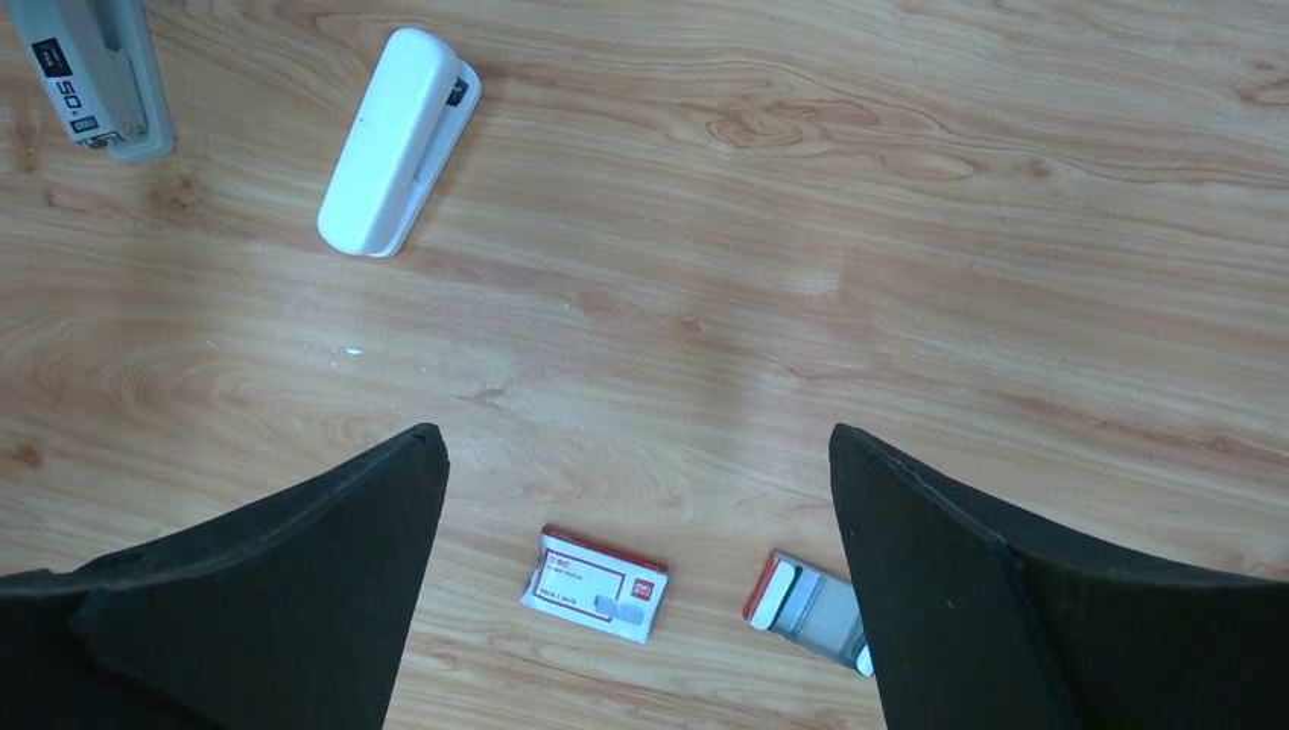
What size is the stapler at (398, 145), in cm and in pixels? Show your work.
Physical size ≈ 10.2 cm
Edge pixels: (349, 252), (445, 44)
Apparent size = √((445 - 349)² + (252 - 44)²) = 229 px
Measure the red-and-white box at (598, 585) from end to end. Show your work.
Physical size ≈ 6.4 cm
Edge pixels: (539, 567), (659, 605)
Apparent size = √((659 - 539)² + (605 - 567)²) = 126 px
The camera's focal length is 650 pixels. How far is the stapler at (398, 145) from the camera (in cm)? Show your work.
Depth = focal length × physical size / apparent size = 650 × 10.2 / 229 = 29.0 cm
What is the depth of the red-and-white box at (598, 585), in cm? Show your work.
Depth = focal length × physical size / apparent size = 650 × 6.4 / 126 = 33.0 cm
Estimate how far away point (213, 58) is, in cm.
33.5
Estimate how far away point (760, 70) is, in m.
0.317
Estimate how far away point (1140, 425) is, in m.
0.316
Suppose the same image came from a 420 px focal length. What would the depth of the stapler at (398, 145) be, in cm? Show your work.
Depth = focal length × physical size / apparent size = 420 × 10.2 / 229 = 18.7 cm
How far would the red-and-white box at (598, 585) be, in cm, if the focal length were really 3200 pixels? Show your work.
Depth = focal length × physical size / apparent size = 3200 × 6.4 / 126 = 162.5 cm
